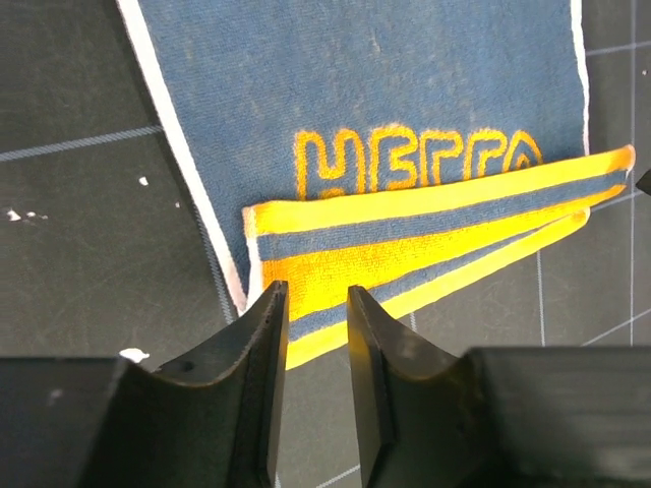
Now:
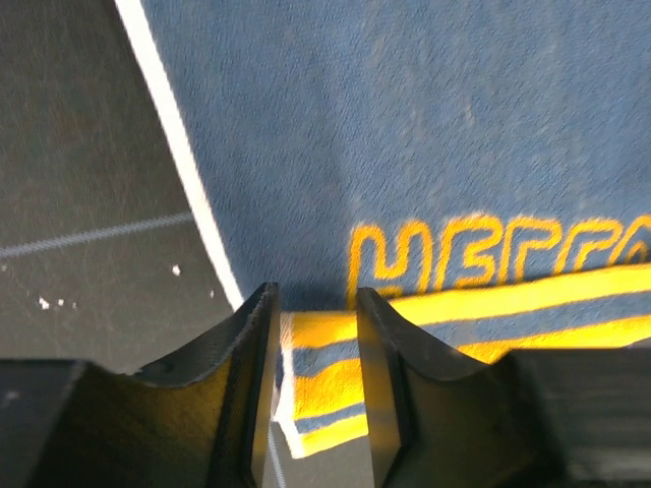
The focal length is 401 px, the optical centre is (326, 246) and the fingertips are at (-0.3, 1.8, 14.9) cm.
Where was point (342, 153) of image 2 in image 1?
[281, 70]
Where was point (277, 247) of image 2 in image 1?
[234, 149]
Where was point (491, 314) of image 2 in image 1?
[421, 212]
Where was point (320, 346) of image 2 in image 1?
[281, 233]
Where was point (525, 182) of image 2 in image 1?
[427, 100]
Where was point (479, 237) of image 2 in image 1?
[399, 144]
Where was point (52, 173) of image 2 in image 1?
[26, 86]
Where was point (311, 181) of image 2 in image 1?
[258, 93]
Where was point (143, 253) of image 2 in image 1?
[113, 164]
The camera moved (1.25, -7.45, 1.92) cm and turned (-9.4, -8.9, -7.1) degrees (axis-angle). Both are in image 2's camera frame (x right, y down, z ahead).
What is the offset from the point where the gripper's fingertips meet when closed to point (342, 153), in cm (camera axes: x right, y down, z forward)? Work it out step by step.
Match in image 1: (281, 70)
Lens distortion: small
Without the rotation = (281, 70) rotated by (9.4, 8.9, 7.1) degrees = (371, -16)
Shift in y = -16 - 153 = -169 px
Pixels from centre = -16 - 246 = -262 px
Depth = (focal length * move down - pixels from centre * move ahead) / shift = (401 * (-7.45) - (-262) * 1.92) / (-169) = (-2987.45 - (-503.04)) / (-169) = -2484.41 / (-169) = 14.7 cm
Right of the camera = (x - centre x) * depth / focal length = (342 - 326) * 14.7 / 401 = 0.6 cm
Down from the camera = (y - centre y) * depth / focal length = (153 - 246) * 14.7 / 401 = -3.4 cm
Offset = (right, down, depth) - fingertips = (0.6, -3.4, 14.7) - (-0.3, 1.8, 14.9) = (0.9, -5.2, -0.2) cm
Between the fingers? no
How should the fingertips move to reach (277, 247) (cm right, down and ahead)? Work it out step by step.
Match in image 1: (234, 149)
Lens distortion: small
Without the rotation = (234, 149) rotated by (9.4, 8.9, 7.1) degrees = (312, 71)
Shift in y = 71 - 247 = -176 px
Pixels from centre = 71 - 246 = -175 px
Depth = (focal length * move down - pixels from centre * move ahead) / shift = (401 * (-7.45) - (-175) * 1.92) / (-176) = (-2987.45 - (-336)) / (-176) = -2651.45 / (-176) = 15.1 cm
Right of the camera = (x - centre x) * depth / focal length = (277 - 326) * 15.1 / 401 = -1.8 cm
Down from the camera = (y - centre y) * depth / focal length = (247 - 246) * 15.1 / 401 = 0.0 cm
Offset = (right, down, depth) - fingertips = (-1.8, 0.0, 15.1) - (-0.3, 1.8, 14.9) = (-1.5, -1.8, 0.2) cm
Between the fingers? maybe
